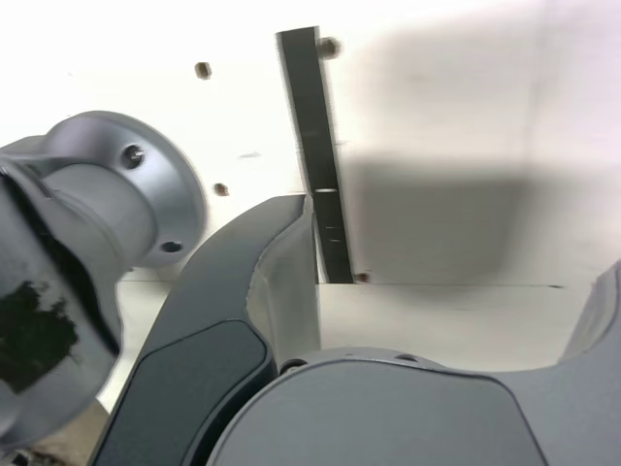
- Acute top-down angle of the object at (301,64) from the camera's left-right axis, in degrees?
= 79
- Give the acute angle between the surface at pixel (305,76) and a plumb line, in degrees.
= 90
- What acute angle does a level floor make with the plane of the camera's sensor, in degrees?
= 36
